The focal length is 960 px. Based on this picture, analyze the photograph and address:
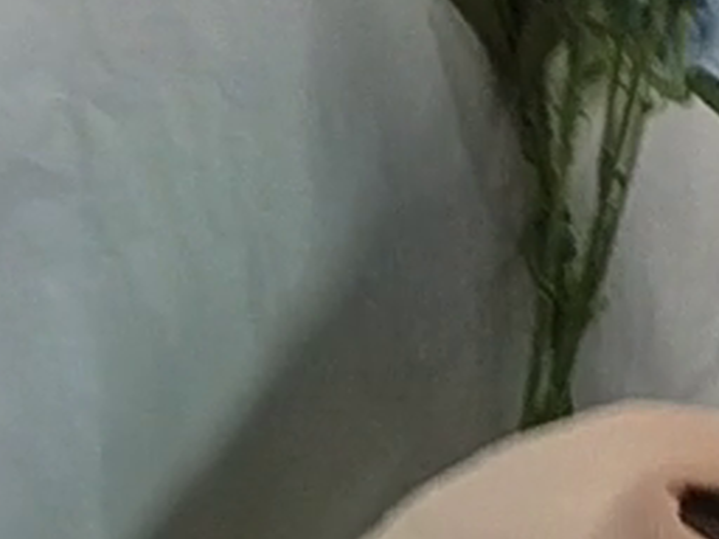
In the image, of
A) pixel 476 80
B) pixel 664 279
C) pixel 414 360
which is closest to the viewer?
pixel 414 360

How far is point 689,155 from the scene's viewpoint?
0.416 meters

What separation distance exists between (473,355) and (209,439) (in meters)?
0.102

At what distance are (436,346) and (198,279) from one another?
87mm

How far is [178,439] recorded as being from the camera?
228 millimetres

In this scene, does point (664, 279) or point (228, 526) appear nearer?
point (228, 526)

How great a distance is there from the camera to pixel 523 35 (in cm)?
32.3

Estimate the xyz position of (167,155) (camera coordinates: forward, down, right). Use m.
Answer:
(0.235, -0.029, -0.048)

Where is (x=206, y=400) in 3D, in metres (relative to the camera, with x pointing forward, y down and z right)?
(0.235, 0.032, -0.038)

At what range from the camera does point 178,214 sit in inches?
9.26

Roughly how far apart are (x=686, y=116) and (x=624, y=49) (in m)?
0.114

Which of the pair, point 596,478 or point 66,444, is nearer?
point 66,444

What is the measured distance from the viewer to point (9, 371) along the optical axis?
20.1cm

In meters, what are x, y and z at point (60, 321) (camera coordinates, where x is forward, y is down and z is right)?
(0.211, 0.011, -0.068)

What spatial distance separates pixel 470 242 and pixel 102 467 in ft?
0.474

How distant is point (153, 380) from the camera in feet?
0.739

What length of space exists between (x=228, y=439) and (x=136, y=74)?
9.5cm

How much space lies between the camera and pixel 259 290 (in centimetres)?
25.0

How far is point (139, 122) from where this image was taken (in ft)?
0.758

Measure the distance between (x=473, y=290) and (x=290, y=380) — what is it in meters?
0.079

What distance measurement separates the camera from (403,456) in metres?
0.278

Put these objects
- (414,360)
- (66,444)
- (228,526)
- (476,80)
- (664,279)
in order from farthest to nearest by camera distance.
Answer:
(664,279) > (476,80) > (414,360) > (228,526) > (66,444)

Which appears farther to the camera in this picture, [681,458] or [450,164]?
[450,164]
